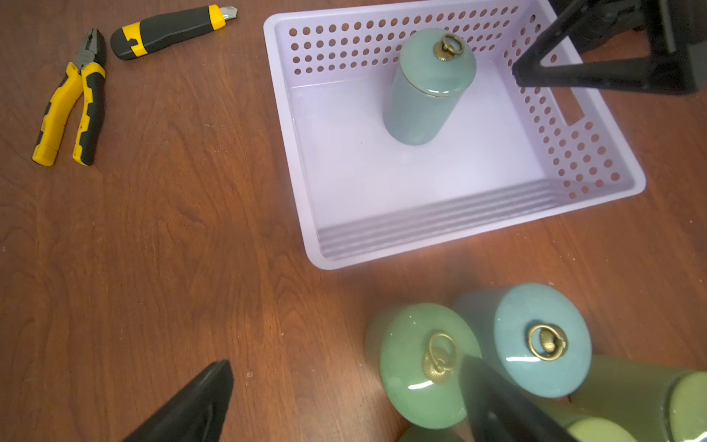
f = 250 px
Is the gripper's aim off the green canister at (421, 339) by no more than 5 cm? Return a boolean.
false

Which way should the end effector shift to line up with the teal tea canister at (435, 71), left or right?
To center on the teal tea canister at (435, 71), the arm must translate right.

Along the gripper's pointing direction, would the green canister at (421, 339) lie beyond a 4 cm advance? Return a boolean.
true

what's the forward distance to the teal tea canister at (435, 71) from the fingertips along the gripper's axis
Report lengths in cm. Roughly is fine.
Moving straight along its axis, the tool tip reaches the level of the teal tea canister at (435, 71) after 22 cm.

